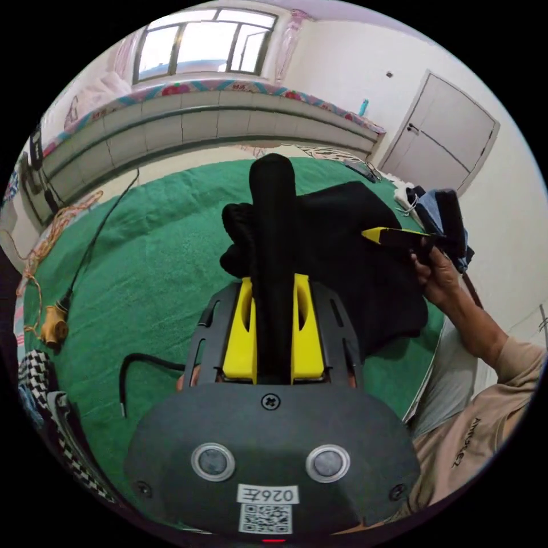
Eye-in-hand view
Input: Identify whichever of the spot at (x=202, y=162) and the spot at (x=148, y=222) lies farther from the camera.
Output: spot at (x=202, y=162)
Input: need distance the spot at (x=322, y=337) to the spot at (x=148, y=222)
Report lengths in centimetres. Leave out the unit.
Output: 36.4
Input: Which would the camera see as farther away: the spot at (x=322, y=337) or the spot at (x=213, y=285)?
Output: spot at (x=213, y=285)
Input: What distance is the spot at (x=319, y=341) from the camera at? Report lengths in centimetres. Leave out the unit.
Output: 7.5
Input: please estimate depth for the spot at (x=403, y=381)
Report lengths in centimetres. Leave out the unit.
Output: 19.4
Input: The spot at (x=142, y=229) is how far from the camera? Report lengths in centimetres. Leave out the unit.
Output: 24.7
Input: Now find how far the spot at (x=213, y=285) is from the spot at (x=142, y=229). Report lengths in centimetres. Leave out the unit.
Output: 21.1
